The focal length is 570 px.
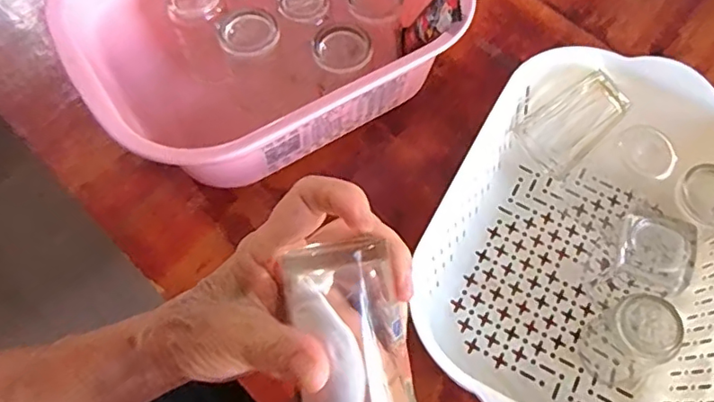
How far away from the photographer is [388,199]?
50.5 centimetres

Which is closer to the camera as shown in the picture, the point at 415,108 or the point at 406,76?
the point at 406,76

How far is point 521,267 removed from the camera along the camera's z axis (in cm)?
46.7

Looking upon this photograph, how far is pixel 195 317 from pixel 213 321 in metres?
0.012

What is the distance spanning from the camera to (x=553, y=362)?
43.4 centimetres

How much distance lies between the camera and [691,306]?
42.0cm

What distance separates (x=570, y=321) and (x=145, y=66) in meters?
0.438

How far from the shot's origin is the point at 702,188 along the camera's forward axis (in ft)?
1.375

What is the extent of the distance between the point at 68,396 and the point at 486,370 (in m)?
0.276

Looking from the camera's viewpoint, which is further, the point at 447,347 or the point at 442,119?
the point at 442,119

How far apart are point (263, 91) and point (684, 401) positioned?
43.2cm

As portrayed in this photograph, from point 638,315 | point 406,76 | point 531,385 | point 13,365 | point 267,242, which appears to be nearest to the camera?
point 267,242

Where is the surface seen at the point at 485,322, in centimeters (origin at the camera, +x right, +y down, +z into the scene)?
(10.4, 9.6, 44.9)

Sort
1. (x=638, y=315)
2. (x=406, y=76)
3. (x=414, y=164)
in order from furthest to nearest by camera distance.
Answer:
1. (x=414, y=164)
2. (x=406, y=76)
3. (x=638, y=315)

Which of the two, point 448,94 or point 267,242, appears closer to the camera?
point 267,242

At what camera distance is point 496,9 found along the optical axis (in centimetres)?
58.7

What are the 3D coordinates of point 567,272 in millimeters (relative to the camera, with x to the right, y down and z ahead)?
(178, 60, 463)

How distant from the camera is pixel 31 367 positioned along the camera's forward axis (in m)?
0.320

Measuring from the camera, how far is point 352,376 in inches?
9.58

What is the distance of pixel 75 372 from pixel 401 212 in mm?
274

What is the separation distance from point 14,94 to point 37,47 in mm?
55

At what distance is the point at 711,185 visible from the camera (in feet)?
1.362

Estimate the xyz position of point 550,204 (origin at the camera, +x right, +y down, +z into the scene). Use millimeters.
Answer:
(172, 3, 488)
